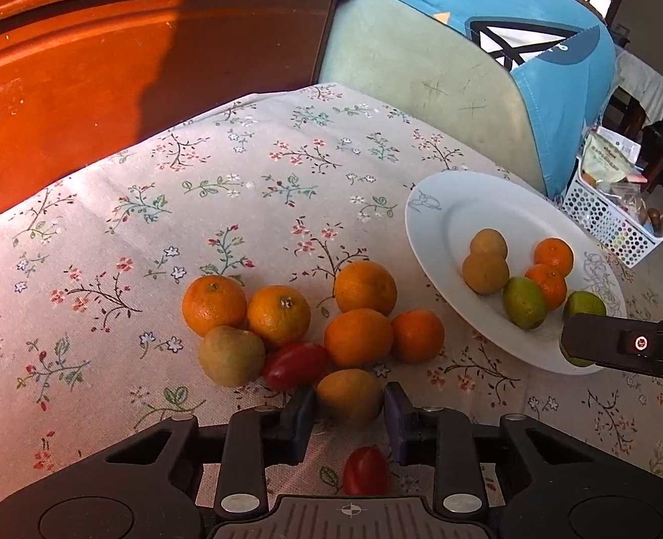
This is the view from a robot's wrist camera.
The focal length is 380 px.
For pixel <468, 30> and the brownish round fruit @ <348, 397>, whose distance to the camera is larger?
Pixel <468, 30>.

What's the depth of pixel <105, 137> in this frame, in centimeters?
26.4 cm.

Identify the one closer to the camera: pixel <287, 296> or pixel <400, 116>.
Pixel <287, 296>.

